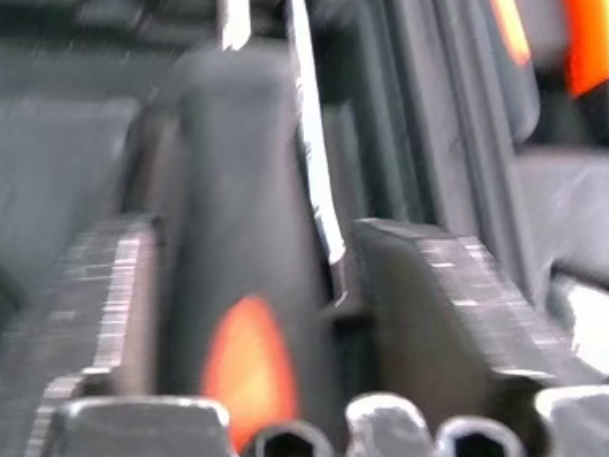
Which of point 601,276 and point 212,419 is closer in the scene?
point 212,419

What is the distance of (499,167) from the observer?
13.7 centimetres

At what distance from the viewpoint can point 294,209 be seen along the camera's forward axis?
3.29 inches

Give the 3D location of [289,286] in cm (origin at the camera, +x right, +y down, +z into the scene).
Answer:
(-0.2, 0.7, 7.9)

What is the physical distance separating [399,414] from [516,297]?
0.083 feet

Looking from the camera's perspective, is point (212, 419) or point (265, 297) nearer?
point (212, 419)

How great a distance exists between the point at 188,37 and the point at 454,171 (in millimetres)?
61

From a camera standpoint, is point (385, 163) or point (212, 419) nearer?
point (212, 419)

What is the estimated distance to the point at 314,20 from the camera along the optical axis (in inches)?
5.38

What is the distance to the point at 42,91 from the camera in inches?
4.62

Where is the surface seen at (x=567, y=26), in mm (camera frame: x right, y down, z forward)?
(65, -51, 169)

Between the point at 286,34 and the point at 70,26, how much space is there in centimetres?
4.5

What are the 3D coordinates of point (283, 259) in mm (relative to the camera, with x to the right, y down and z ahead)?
(-3, 4, 80)

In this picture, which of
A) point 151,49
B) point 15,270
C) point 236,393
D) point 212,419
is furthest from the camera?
point 151,49

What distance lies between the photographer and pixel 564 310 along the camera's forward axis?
0.453 feet

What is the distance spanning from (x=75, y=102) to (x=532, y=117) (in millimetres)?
98

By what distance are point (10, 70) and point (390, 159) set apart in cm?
7.7

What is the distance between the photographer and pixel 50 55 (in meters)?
0.120

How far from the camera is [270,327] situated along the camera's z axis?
0.075m

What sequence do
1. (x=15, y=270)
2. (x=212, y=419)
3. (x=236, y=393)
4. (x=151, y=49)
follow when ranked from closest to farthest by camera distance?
(x=212, y=419) < (x=236, y=393) < (x=15, y=270) < (x=151, y=49)

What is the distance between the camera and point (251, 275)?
77mm

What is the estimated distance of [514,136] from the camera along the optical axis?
0.477 ft

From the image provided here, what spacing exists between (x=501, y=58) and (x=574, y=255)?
4.5 centimetres
